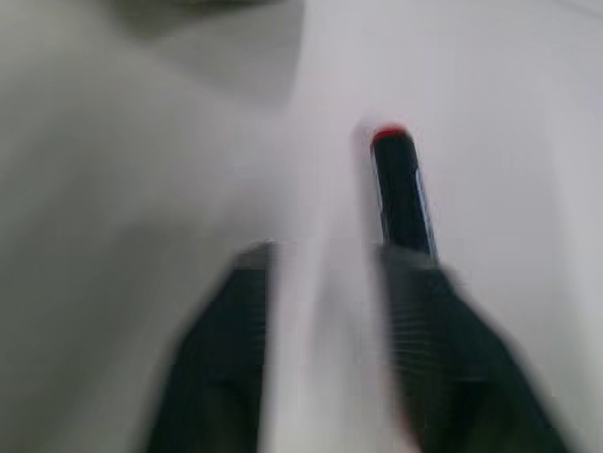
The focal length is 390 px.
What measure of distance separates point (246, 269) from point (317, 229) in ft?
0.236

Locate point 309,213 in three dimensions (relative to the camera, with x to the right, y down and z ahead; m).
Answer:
(0.003, -0.005, 0.154)

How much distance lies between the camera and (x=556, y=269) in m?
0.155

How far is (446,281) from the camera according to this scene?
77mm

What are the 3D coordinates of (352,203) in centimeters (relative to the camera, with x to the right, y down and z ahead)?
(2.1, -0.9, 15.9)

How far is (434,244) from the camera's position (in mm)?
152

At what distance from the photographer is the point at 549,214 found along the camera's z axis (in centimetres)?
16.8

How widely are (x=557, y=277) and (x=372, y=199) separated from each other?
0.254ft

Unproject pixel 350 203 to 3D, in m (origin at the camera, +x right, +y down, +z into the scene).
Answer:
(0.019, -0.009, 0.158)

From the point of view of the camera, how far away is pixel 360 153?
0.567ft

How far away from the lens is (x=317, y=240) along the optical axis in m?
0.146

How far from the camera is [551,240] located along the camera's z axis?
161mm

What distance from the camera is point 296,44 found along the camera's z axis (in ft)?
0.666

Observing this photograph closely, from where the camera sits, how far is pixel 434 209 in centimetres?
16.1
